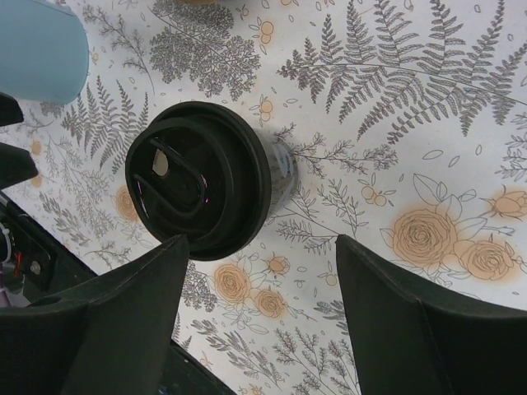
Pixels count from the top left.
1. gap between jaw tips and the light-blue cup in centimetres? Leave out the unit.
31.4
